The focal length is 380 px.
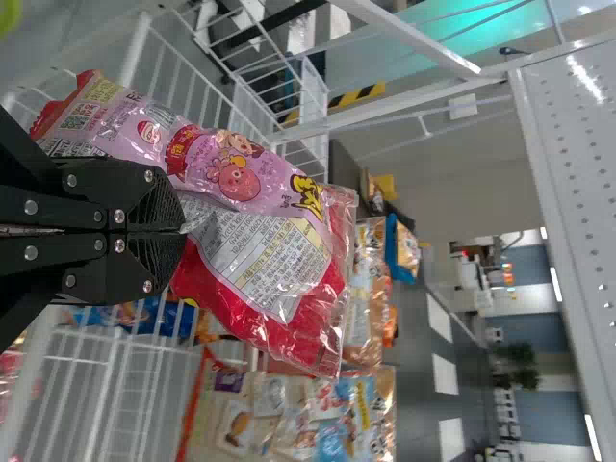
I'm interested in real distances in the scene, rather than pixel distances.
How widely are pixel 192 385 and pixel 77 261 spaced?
0.989 ft

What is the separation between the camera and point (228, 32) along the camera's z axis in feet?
7.256

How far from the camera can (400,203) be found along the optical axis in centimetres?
192.8

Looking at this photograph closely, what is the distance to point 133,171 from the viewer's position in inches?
5.33

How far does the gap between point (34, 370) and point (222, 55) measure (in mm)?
2199

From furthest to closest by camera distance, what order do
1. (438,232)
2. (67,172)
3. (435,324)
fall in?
(435,324)
(438,232)
(67,172)

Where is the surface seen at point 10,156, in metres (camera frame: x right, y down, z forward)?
(-0.076, -0.018, 0.095)

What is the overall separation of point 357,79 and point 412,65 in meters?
0.329

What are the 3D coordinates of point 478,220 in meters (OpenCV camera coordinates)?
(0.888, -0.042, 2.018)

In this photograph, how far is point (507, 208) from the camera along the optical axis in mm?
1899

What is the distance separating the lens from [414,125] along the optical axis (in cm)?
177.5

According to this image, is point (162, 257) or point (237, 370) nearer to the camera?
point (162, 257)

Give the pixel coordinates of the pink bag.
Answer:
(231, 178)

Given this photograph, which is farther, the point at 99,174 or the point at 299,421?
the point at 299,421

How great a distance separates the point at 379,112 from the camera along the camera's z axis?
528 mm

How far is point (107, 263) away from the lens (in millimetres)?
124

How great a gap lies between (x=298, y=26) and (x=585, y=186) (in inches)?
132.97

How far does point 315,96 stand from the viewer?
6.624 ft
